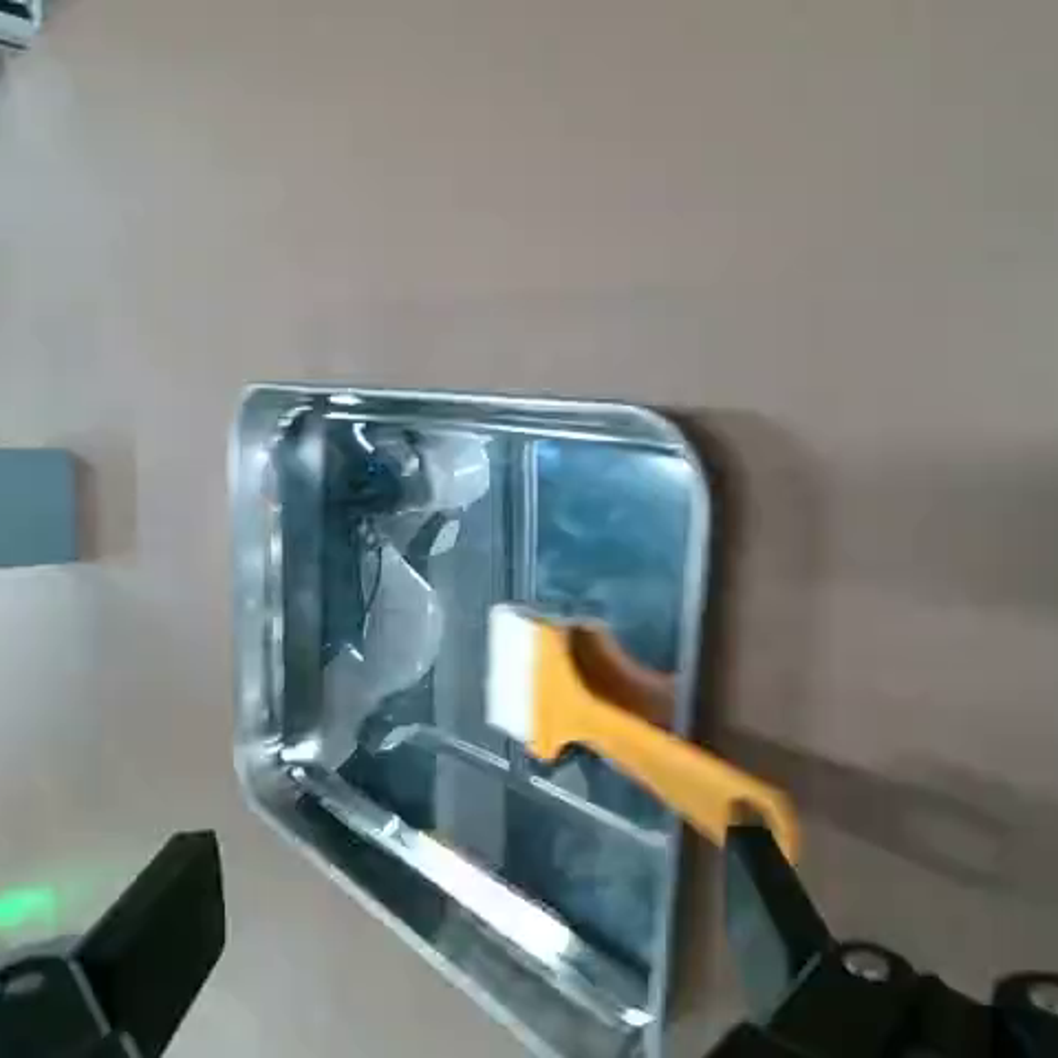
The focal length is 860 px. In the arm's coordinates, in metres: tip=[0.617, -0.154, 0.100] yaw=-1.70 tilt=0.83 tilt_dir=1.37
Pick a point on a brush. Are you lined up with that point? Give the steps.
Brush: at (560, 682)
Spot straight below the gripper: (781, 719)
Gap right in the image ≈ -0.071 m
Gap up in the image ≈ 0.000 m
Image right, in the arm's axes = (cos(yaw), sin(yaw)) = (cos(-1.70), sin(-1.70)) = (-0.129, -0.992)
Image up, in the arm's axes = (-sin(yaw), cos(yaw)) = (0.992, -0.129)
Move = gap right · image right + gap up · image up = -0.071 · (-0.129, -0.992) + 0.000 · (0.992, -0.129) = (0.009, 0.070) m
New position = tip + move = (0.617, -0.154) + (0.009, 0.070) = (0.626, -0.084) m
Distance to move = √(0.009² + 0.070²) = 0.071 m
Lined up (within 0.02 m)? 0.071 ≥ 0.02, so no
